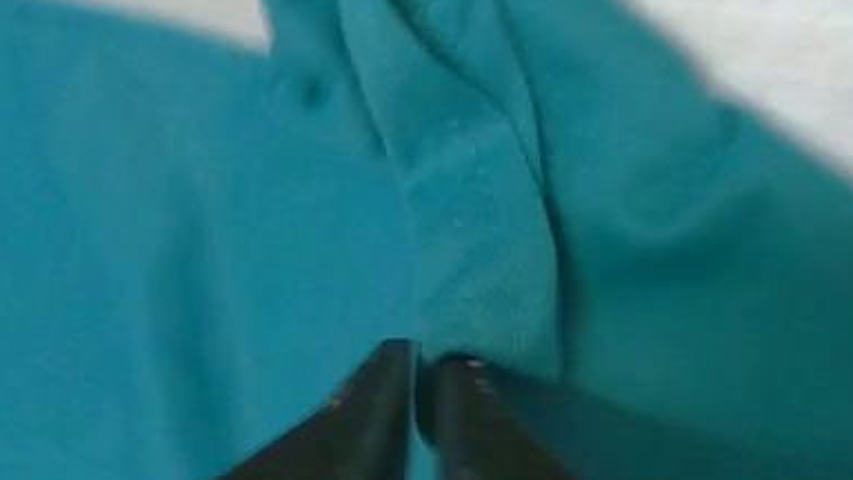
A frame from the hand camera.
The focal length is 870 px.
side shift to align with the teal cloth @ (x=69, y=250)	left: 8.7 cm
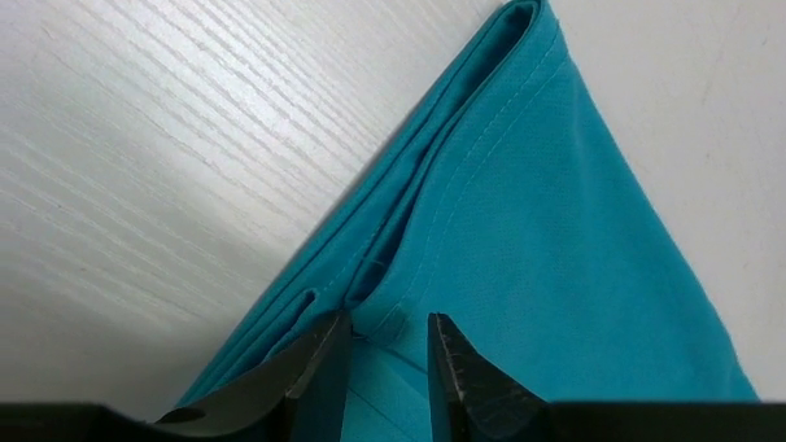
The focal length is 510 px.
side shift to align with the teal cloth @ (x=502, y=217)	right: 3.9 cm
